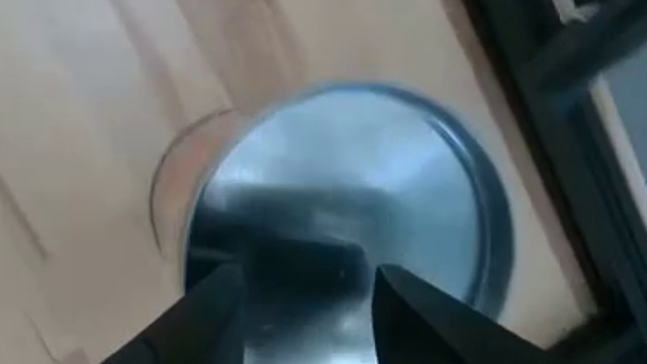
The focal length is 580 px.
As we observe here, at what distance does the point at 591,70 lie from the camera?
0.201m

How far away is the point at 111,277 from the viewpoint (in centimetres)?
18.4

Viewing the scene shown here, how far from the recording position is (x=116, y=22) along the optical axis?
0.179m

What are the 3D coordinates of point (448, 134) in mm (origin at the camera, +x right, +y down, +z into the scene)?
(27, -11, 133)

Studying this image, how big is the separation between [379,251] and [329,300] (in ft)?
0.052

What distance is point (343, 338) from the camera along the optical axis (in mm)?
131

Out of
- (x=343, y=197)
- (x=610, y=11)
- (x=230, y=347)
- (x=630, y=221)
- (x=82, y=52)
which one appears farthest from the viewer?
(x=630, y=221)

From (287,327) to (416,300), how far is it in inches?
1.78

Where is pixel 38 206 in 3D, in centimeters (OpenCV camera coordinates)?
(-9.1, 0.8, 17.4)

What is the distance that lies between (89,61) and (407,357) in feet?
0.456

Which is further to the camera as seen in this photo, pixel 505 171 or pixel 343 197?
pixel 505 171

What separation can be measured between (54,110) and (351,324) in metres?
0.114

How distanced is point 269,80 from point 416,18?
59 mm

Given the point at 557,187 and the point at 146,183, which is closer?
the point at 146,183

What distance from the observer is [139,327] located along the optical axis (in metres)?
0.188

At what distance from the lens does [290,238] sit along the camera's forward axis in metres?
0.127

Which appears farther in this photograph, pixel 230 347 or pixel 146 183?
pixel 146 183

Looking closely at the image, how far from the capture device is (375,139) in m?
0.129

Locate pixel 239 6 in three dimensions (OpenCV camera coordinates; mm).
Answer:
(-29, -59, 192)

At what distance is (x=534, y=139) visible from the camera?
0.230m

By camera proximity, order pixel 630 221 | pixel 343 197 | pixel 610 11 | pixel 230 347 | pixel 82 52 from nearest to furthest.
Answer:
pixel 230 347, pixel 343 197, pixel 82 52, pixel 610 11, pixel 630 221

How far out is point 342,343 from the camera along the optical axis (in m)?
0.131

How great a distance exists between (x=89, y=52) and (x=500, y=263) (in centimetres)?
13.5
